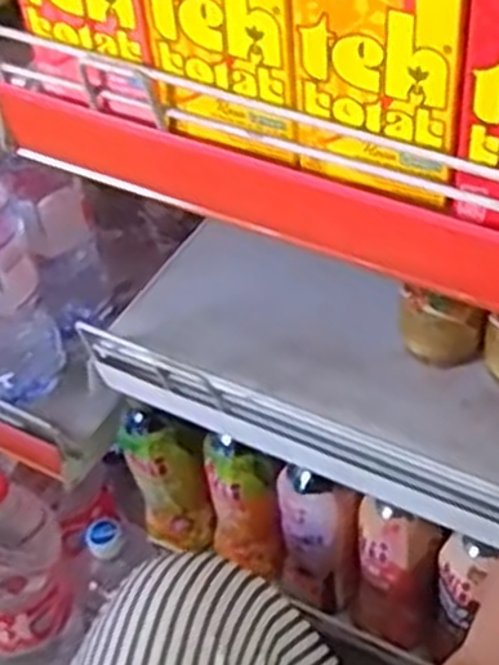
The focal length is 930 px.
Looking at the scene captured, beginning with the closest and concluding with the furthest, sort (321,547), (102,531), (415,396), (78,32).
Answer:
(78,32) < (415,396) < (321,547) < (102,531)

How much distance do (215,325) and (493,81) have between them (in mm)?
321

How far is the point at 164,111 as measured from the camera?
401mm

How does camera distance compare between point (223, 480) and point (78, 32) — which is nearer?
point (78, 32)

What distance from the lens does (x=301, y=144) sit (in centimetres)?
37.5

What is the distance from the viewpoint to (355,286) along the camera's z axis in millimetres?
579

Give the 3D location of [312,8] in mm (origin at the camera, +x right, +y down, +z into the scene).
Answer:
(22, -117, 324)

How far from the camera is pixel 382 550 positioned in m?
0.613

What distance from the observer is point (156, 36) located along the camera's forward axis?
14.80 inches

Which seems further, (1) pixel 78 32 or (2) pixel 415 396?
(2) pixel 415 396

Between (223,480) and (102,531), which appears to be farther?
(102,531)

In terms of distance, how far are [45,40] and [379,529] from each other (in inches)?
14.38

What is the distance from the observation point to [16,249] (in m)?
0.670

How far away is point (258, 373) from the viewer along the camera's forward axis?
567mm

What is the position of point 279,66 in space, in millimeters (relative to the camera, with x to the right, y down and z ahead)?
(11, -104, 354)

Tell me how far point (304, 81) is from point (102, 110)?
0.113 metres

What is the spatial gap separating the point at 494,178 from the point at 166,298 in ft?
1.051

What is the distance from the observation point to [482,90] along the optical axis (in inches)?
12.27

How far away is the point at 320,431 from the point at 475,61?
27.1 cm

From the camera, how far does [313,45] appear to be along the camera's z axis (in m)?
0.337

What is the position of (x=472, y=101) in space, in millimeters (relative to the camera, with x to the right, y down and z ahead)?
(79, -82, 317)

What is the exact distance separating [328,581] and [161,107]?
41.8 cm

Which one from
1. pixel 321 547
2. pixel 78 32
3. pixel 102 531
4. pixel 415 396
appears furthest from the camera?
pixel 102 531
